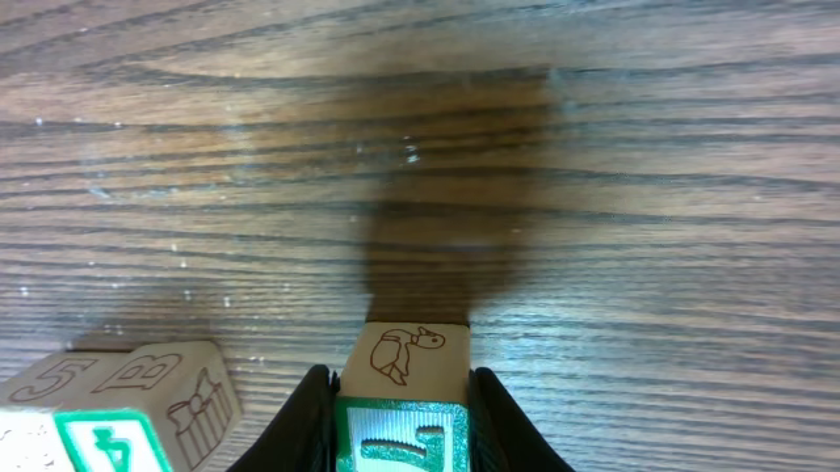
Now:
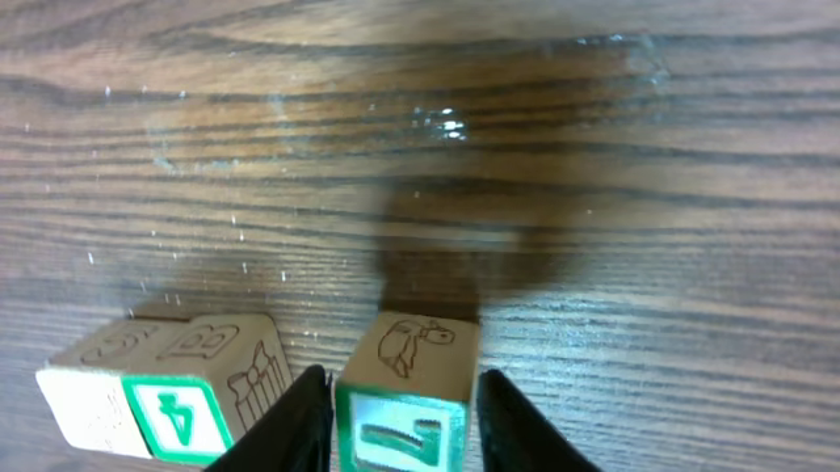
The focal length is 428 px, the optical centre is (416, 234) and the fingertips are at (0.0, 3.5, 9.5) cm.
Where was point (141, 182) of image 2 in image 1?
[76, 213]
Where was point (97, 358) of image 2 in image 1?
[29, 396]
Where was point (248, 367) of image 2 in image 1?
[190, 396]
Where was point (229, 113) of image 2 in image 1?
[165, 143]
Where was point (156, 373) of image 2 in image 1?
[91, 407]
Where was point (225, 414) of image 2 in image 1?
[164, 446]
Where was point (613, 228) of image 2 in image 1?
[543, 243]
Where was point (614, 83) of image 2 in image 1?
[529, 112]
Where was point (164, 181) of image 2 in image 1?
[101, 211]
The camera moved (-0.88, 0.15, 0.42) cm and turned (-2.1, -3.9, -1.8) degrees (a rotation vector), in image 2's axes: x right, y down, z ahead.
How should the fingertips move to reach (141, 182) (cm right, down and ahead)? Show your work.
In image 1: (76, 213)
Lens distortion: small
Corrected for the turn = (76, 213) rotated by (2.1, 3.9, 1.8) degrees = (121, 189)
Shift in x = 121 − 141 = -20 px
Pixels from centre = 121 − 416 = -295 px
Depth = (focal length × move right − pixels from centre × move ahead) ÷ shift = (428 × (-0.88) − (-295) × 0.42) ÷ (-20) = (-376.64 − (-123.9)) ÷ (-20) = -252.74 ÷ (-20) = 12.6 cm
Right of the camera = (x − centre x) × depth ÷ focal length = (141 − 416) × 12.6 ÷ 428 = -8.1 cm
Down from the camera = (y − centre y) × depth ÷ focal length = (182 − 234) × 12.6 ÷ 428 = -1.5 cm
From the fingertips = (right, down, depth) − fingertips = (-8.1, -1.5, 12.6) − (0.0, 3.5, 9.5) = (-8.1, -5.0, 3.1) cm
Between the fingers? no
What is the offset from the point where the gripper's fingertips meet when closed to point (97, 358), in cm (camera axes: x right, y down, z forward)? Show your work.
In image 1: (29, 396)
Lens distortion: small
Corrected for the turn = (29, 396) rotated by (2.1, 3.9, 1.8) degrees = (79, 359)
Shift in x = 79 − 97 = -18 px
Pixels from centre = 79 − 416 = -337 px
Depth = (focal length × move right − pixels from centre × move ahead) ÷ shift = (428 × (-0.88) − (-337) × 0.42) ÷ (-18) = (-376.64 − (-141.54)) ÷ (-18) = -235.1 ÷ (-18) = 13.1 cm
Right of the camera ≈ -9.9 cm
Down from the camera ≈ 3.9 cm
From the fingertips = (right, down, depth) − fingertips = (-9.9, 3.9, 13.1) − (0.0, 3.5, 9.5) = (-9.9, 0.4, 3.6) cm
Between the fingers? no
